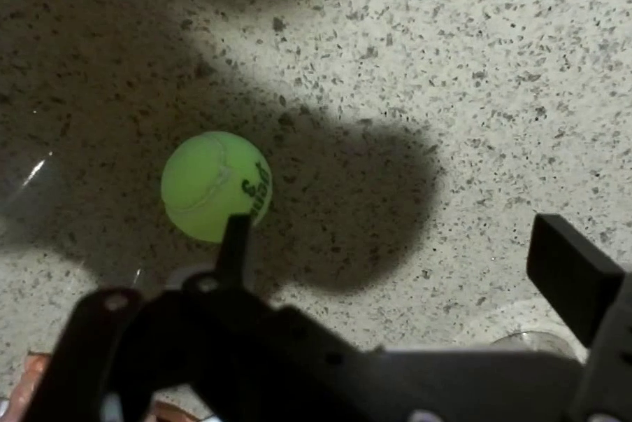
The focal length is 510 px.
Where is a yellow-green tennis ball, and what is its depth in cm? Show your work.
Location: (216, 173)
Opposite edges: (165, 209), (265, 160)
Apparent size = sqrt((265 - 165)^2 + (209 - 160)^2) = 111 px
Real size: about 6.5 cm
Depth = focal length * real size / apparent size = 510 * 6.5 / 111 = 29.9 cm
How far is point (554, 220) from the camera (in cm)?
14.8
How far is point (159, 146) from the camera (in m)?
0.339
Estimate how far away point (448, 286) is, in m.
0.408
